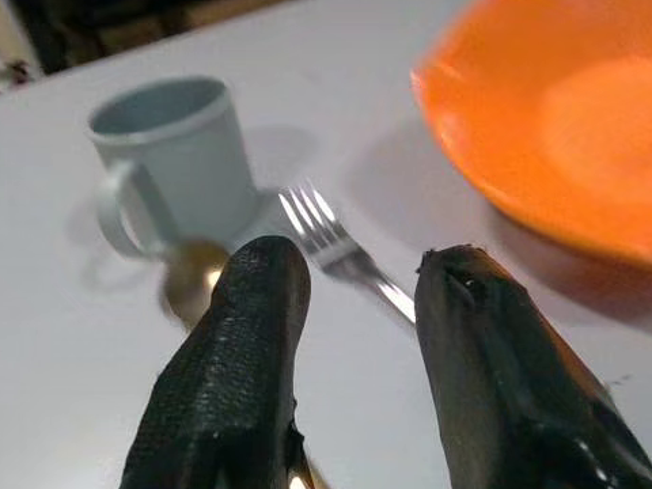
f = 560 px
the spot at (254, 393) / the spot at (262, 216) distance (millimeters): 276
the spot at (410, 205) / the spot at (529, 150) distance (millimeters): 70
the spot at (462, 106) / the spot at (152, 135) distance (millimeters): 160
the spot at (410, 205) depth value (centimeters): 31.9
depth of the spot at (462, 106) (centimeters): 29.3
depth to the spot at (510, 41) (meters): 0.312
